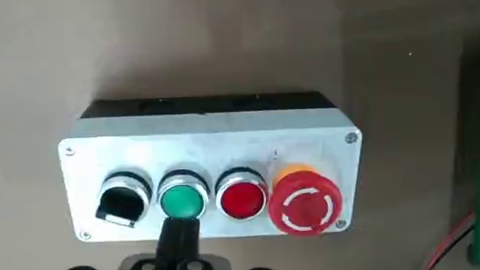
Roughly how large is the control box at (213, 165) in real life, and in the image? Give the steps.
Actual size ≈ 16.8 cm
Edges: (63, 170), (358, 162)
Size in pixels = √((358 - 63)² + (170 - 162)²) = 295 px
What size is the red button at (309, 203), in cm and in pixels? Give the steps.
Actual size ≈ 3.8 cm
Edges: (269, 203), (342, 203)
Size in pixels = 342 - 269 = 73 px
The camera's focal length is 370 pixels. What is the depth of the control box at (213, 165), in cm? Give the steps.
Distance from the camera = focal length · actual size / size in pixels = 370 · 16.8 / 295 = 21.1 cm
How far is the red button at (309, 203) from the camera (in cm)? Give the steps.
Distance from the camera = focal length · actual size / size in pixels = 370 · 3.8 / 73 = 19.3 cm
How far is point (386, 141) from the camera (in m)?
0.279
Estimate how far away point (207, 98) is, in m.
0.262
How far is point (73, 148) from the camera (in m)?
0.206
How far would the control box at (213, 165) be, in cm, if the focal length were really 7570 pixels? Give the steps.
Distance from the camera = focal length · actual size / size in pixels = 7570 · 16.8 / 295 = 431.1 cm
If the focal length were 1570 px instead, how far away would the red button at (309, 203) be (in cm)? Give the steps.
Distance from the camera = focal length · actual size / size in pixels = 1570 · 3.8 / 73 = 81.7 cm
